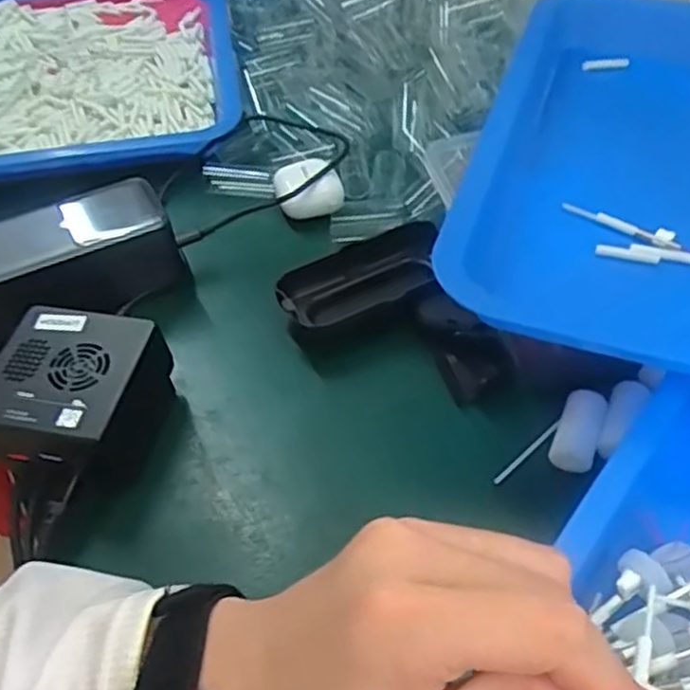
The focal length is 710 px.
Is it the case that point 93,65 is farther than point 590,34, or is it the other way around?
point 93,65

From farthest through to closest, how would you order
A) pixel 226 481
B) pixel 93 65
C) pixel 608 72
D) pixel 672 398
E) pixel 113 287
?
1. pixel 93 65
2. pixel 608 72
3. pixel 113 287
4. pixel 226 481
5. pixel 672 398

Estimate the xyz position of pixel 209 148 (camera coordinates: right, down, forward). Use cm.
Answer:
(-9.8, -14.3, 52.5)

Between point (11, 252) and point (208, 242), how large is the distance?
11.6cm

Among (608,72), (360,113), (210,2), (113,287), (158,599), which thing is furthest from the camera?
(210,2)

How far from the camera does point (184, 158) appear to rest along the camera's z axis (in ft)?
1.745

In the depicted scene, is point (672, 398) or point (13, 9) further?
point (13, 9)

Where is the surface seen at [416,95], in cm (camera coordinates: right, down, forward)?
(5.4, -18.9, 55.0)

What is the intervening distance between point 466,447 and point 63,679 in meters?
0.222

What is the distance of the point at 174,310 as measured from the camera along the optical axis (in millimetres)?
430

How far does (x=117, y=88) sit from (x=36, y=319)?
295mm

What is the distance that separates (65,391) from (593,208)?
285 millimetres

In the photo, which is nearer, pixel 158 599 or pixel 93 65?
pixel 158 599

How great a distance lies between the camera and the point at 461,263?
12.53 inches

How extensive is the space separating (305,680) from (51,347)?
23.9cm

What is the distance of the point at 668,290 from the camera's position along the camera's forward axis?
343 millimetres

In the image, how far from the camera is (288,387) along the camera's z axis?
0.400 meters

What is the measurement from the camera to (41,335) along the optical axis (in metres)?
0.361

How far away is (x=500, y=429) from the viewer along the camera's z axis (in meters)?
0.375

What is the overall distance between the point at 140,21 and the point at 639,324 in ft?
1.824

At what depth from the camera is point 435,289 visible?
16.23 inches

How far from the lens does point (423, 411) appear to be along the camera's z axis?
388mm

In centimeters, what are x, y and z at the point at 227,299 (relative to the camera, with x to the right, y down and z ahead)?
(-7.5, -2.9, 45.6)
